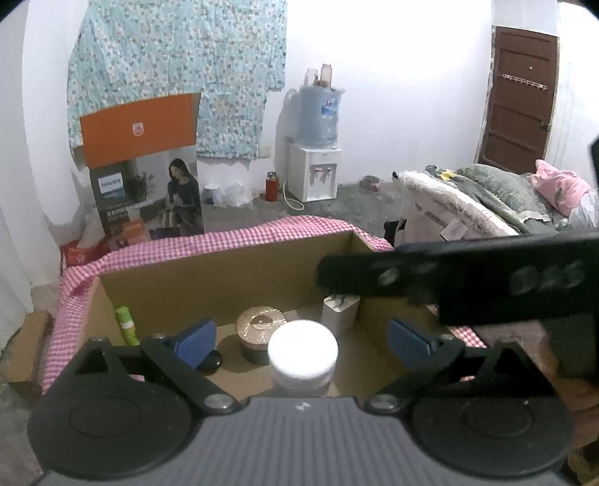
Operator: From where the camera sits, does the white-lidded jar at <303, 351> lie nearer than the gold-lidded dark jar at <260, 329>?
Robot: Yes.
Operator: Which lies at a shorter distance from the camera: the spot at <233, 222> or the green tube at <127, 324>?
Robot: The green tube at <127, 324>.
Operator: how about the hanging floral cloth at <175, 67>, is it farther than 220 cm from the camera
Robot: No.
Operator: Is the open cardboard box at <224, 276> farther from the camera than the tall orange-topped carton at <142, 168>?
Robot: No.
